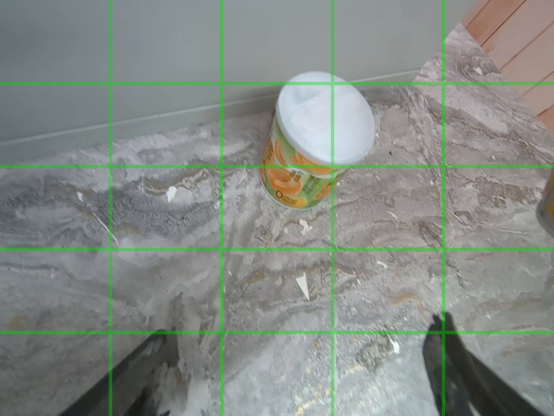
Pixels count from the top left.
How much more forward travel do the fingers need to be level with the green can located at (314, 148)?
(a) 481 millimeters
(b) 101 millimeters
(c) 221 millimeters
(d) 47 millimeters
b

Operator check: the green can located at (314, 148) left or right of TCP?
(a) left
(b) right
b

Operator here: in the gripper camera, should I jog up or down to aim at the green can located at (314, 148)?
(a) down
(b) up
b

